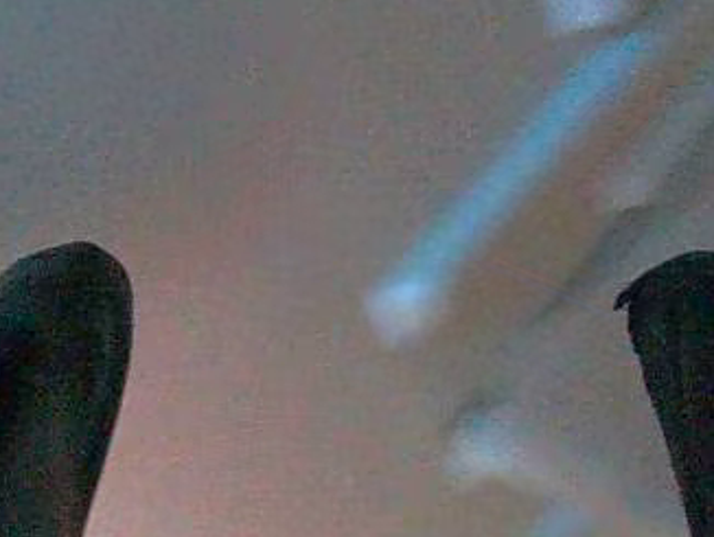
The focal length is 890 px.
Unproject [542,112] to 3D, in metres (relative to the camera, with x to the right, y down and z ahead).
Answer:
(0.042, -0.036, 0.205)

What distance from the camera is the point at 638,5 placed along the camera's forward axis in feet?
0.707

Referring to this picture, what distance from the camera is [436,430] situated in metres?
0.218

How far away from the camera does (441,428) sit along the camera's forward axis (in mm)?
219

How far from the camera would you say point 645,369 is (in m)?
0.100

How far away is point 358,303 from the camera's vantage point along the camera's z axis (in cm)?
18.7

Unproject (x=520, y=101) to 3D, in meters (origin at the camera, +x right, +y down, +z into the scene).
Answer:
(0.036, -0.038, 0.199)

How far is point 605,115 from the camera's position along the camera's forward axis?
0.220 meters

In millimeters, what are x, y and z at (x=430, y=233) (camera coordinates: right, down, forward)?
(16, -8, 194)

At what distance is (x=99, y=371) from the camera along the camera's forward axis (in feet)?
0.293

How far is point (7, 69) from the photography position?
0.122 m

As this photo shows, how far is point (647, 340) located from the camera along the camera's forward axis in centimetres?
10.0
